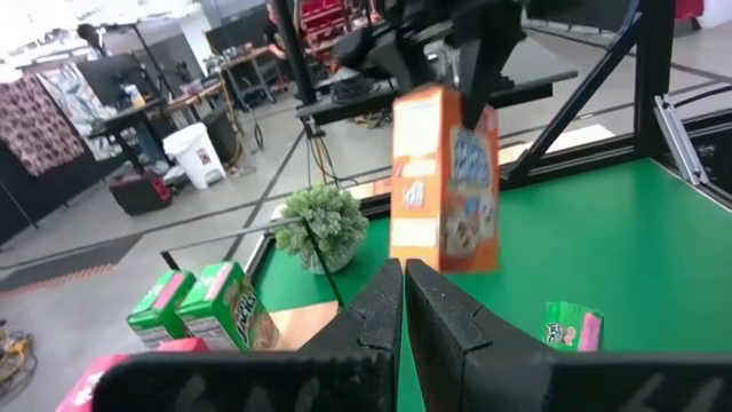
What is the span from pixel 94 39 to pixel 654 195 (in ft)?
17.313

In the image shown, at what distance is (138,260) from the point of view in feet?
9.421

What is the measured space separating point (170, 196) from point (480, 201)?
162.80 inches

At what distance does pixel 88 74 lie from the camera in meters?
3.466

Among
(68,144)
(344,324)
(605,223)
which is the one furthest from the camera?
(68,144)

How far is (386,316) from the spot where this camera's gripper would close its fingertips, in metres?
0.041

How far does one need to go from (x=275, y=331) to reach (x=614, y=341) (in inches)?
14.99

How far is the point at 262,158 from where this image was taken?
4.144m

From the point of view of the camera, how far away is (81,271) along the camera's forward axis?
9.828 feet

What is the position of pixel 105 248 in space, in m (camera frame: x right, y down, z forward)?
(-2.358, 0.352, 3.282)

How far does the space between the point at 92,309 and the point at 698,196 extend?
3.078 metres

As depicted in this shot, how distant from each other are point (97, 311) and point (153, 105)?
2.235m

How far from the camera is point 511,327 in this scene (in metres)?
0.065

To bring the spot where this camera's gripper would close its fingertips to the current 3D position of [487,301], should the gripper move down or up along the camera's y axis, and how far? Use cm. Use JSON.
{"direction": "down", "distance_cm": 9.8}

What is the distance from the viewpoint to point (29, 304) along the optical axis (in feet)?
9.071

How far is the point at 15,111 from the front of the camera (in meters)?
4.462

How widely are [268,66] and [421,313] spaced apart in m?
5.942

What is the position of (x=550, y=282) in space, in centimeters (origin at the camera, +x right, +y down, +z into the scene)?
(23.1, 9.2, 46.9)

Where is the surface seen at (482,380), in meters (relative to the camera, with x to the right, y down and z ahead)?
(0.016, 0.024, 0.051)

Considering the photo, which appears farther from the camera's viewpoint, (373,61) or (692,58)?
(692,58)

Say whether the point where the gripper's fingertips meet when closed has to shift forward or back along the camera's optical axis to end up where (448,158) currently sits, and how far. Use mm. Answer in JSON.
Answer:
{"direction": "forward", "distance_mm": 129}

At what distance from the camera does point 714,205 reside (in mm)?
495

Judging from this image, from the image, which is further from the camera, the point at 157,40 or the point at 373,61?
the point at 157,40

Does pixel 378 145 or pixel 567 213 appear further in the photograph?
pixel 378 145

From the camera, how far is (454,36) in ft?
0.829

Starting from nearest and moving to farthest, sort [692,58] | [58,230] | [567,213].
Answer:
[567,213] < [692,58] < [58,230]

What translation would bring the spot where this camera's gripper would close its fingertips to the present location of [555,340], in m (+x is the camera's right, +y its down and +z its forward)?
(0.123, 0.075, 0.155)
